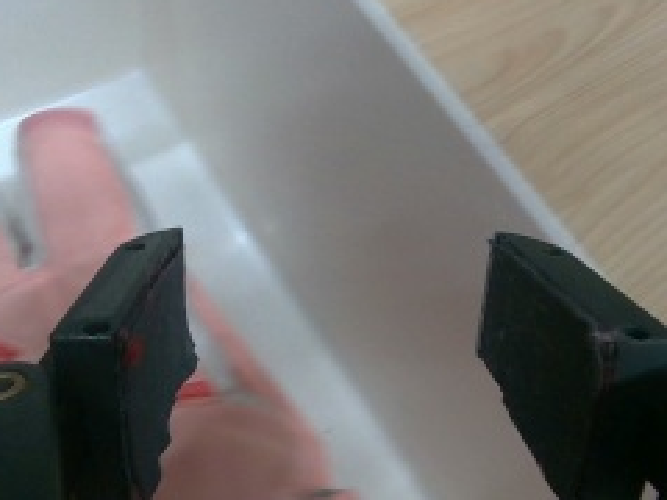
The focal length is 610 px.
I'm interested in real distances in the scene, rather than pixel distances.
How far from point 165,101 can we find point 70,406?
23.4cm

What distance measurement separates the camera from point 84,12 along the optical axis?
0.24 metres

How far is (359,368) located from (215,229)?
8.7 cm

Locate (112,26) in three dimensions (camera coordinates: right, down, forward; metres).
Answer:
(-0.095, -0.096, 0.253)

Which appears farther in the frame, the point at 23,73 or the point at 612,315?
the point at 23,73

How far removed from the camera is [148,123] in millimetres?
277

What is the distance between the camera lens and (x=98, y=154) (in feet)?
0.49

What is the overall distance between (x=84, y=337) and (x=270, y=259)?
0.634 feet

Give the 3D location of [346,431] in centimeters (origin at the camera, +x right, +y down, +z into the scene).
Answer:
(0.4, 7.2, 24.0)

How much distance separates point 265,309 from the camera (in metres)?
0.25

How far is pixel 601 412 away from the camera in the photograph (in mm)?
75

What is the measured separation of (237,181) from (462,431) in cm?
13.6

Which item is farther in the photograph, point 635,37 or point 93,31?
point 635,37

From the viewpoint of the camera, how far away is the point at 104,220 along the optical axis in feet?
0.45

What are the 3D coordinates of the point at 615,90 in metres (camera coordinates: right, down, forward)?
(0.163, -0.093, 0.368)

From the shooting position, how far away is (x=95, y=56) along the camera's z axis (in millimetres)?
261

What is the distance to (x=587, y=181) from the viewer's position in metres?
0.33

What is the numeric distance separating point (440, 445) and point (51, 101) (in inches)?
8.72

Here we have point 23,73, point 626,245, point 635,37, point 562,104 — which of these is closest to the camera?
point 23,73

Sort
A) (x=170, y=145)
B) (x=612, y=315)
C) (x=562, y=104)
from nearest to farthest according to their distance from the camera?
1. (x=612, y=315)
2. (x=170, y=145)
3. (x=562, y=104)

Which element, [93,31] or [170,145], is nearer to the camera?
[93,31]

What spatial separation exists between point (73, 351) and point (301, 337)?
186 millimetres

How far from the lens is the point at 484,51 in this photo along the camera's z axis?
0.35 meters
